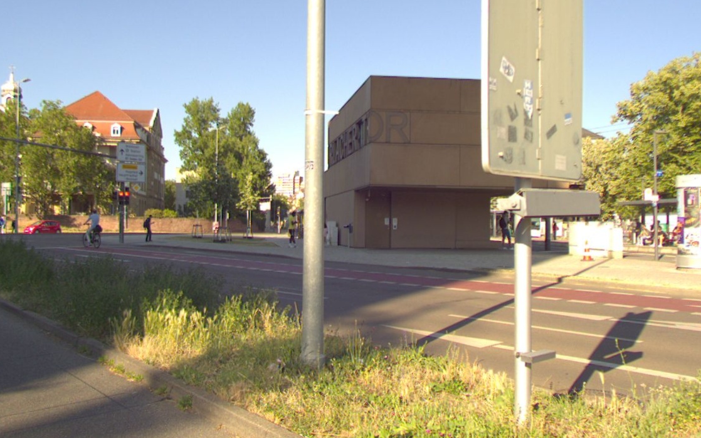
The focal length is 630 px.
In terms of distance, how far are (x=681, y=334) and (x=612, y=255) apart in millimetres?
17401

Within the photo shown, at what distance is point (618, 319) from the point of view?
10038 millimetres

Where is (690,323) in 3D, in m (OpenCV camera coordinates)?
(4.92, 1.47, 9.62)

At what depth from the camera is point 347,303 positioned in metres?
12.0

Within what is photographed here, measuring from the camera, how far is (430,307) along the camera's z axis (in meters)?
11.4

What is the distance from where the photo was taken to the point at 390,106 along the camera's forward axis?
27384 millimetres

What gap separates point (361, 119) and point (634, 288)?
16.8m

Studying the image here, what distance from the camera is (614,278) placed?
57.9ft

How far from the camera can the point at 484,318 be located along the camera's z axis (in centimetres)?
1017

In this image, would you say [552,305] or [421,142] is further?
[421,142]

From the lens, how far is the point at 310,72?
5792 mm

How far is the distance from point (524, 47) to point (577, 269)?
1768 cm

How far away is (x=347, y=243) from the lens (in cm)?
3036

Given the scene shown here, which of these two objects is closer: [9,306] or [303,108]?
[303,108]

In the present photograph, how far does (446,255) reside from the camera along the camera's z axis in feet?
91.4

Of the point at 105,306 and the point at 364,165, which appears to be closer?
the point at 105,306

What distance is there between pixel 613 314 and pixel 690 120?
224ft

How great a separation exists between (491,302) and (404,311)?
2.11 metres

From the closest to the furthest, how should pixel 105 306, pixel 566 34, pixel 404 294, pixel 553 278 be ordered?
pixel 566 34 < pixel 105 306 < pixel 404 294 < pixel 553 278

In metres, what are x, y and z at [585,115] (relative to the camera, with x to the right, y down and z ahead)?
(1.65, -0.71, 4.59)

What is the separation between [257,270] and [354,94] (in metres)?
13.6

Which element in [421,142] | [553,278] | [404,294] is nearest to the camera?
[404,294]

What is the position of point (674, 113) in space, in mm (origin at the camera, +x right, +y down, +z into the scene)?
(36889, -11821, 75003)
